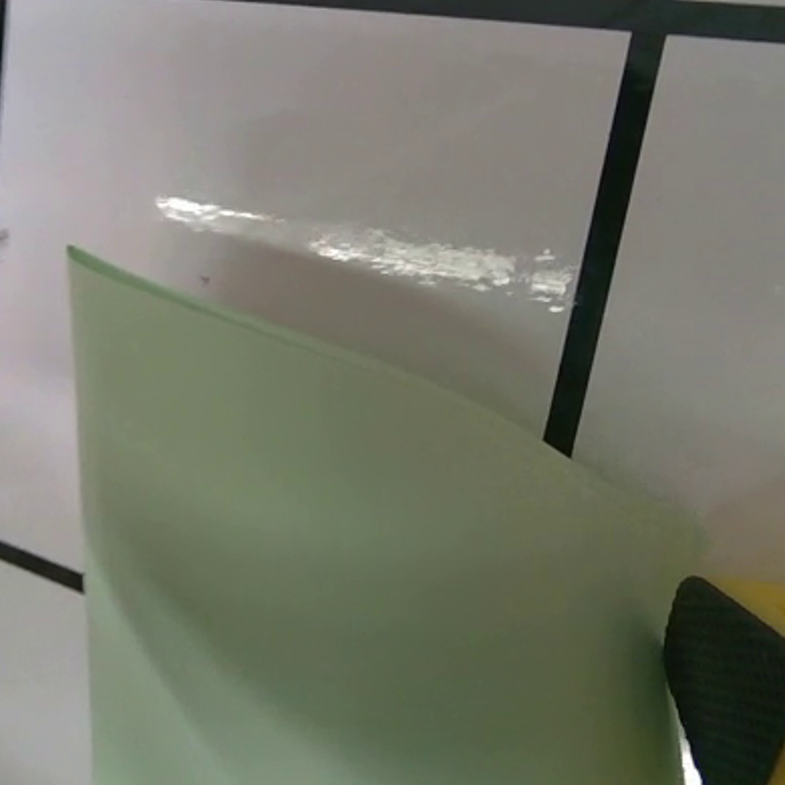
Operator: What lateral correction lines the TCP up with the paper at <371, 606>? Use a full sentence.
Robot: Measured left/right from the fingertips, the paper at <371, 606> sits 0.7 cm to the right.
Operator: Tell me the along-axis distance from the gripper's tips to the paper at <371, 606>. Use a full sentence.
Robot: Counting only the direction the gripper points, the paper at <371, 606> is ahead of the jaw tips by 1.8 cm.
